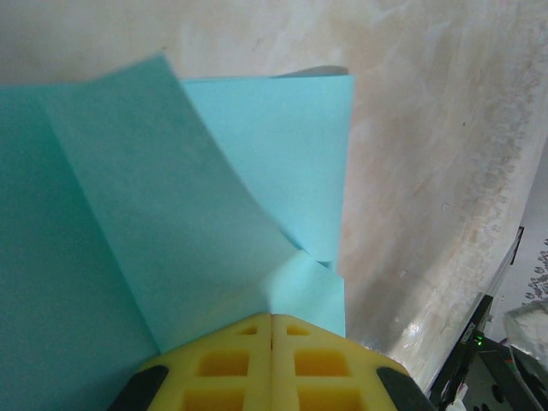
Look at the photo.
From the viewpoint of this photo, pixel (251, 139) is 70 millimeters away.
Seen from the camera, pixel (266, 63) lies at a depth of 69 millimeters.
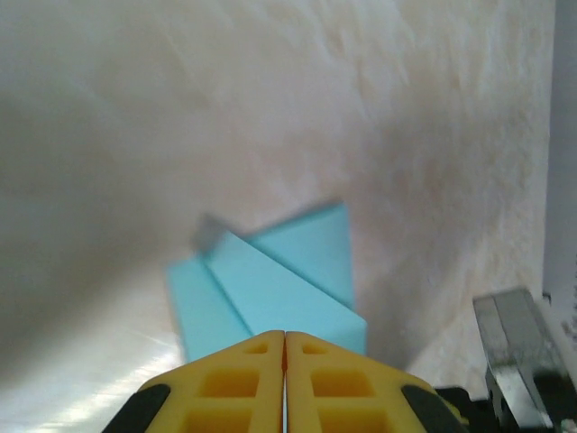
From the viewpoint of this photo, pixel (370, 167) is 197 millimeters away.
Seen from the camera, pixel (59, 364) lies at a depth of 97 millimeters.
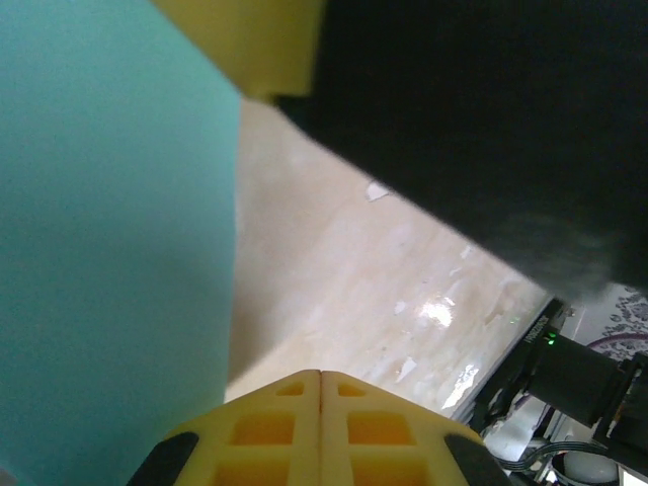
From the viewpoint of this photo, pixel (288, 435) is 73 millimeters away.
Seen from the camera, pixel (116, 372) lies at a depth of 72 millimeters.
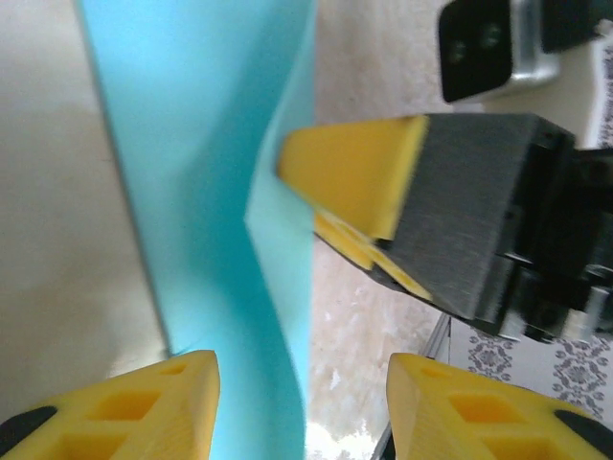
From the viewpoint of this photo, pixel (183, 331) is 112 millimeters away.
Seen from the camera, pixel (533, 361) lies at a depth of 639 millimeters.
